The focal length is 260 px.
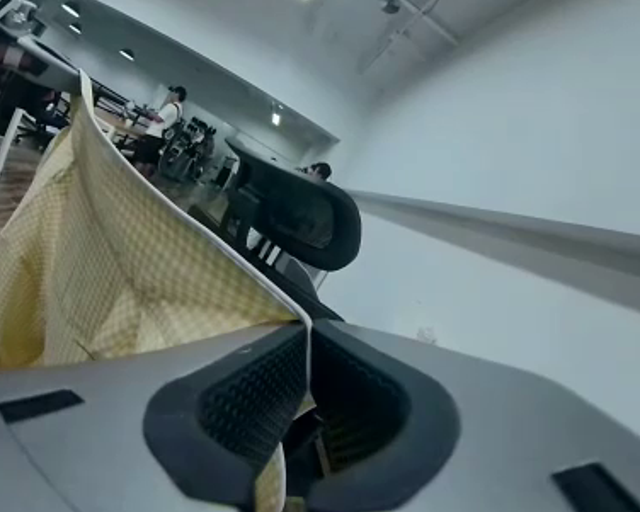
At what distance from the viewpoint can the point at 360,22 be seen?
2247 millimetres

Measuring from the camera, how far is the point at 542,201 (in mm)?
732

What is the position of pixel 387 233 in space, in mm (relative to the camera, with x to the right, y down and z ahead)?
(504, -156, 1901)

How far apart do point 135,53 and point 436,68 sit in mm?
5357

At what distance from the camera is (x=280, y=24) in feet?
8.700

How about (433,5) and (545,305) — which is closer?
(545,305)

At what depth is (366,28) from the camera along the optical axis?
90.14 inches

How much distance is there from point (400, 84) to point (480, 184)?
7.712 ft

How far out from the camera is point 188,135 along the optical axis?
14.268ft

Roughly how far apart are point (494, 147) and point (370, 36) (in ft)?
8.532

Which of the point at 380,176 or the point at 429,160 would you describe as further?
the point at 380,176

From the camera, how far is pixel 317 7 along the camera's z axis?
225.1 centimetres

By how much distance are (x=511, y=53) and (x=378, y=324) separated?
1.834 meters

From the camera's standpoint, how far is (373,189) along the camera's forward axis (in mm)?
2154

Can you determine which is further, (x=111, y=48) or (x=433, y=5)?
(x=111, y=48)

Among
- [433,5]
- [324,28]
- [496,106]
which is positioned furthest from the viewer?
[324,28]

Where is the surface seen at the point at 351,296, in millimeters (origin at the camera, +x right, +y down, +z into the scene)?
(238, 314, 1990)

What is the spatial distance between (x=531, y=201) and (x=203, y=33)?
160.76 inches

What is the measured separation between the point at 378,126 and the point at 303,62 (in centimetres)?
151.0

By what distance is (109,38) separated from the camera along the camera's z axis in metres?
3.023

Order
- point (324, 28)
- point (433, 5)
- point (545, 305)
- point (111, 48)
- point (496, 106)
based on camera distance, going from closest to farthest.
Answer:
point (545, 305) → point (496, 106) → point (433, 5) → point (324, 28) → point (111, 48)

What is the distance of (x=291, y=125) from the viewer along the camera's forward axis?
4384 mm

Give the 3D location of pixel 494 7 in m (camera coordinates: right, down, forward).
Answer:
(1.359, -1.769, 1.136)
